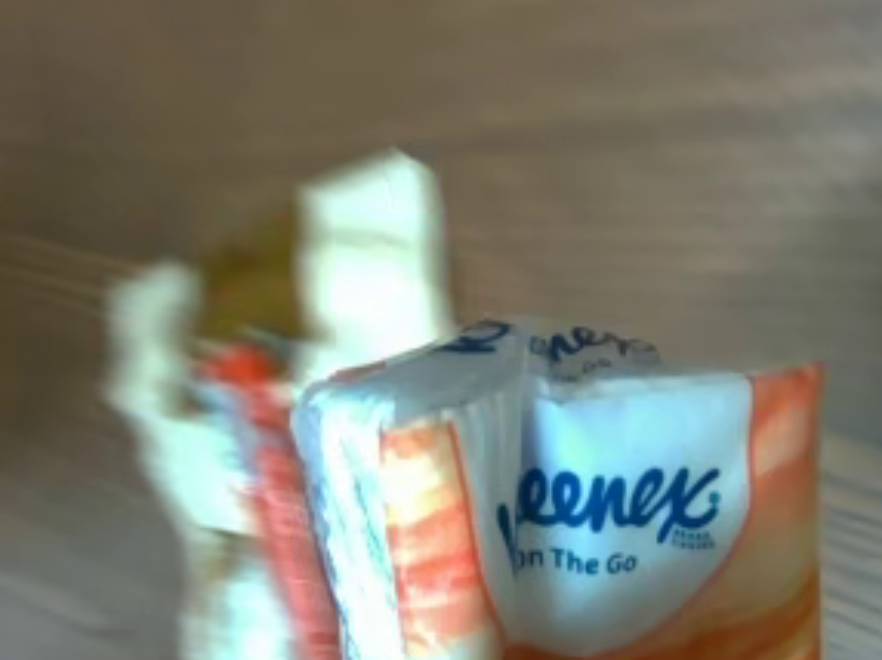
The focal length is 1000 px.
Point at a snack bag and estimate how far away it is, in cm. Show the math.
Location: (562, 498)
Edges: (342, 621), (817, 624)
Size in the image = √((817 − 342)² + (624 − 621)²) = 475 px
Physical size ≈ 4.7 cm
Depth = focal length × physical size / size in the image = 1000 × 4.7 / 475 = 9.9 cm
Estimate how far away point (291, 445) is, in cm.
30.9
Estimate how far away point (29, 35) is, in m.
0.405
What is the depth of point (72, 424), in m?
0.431
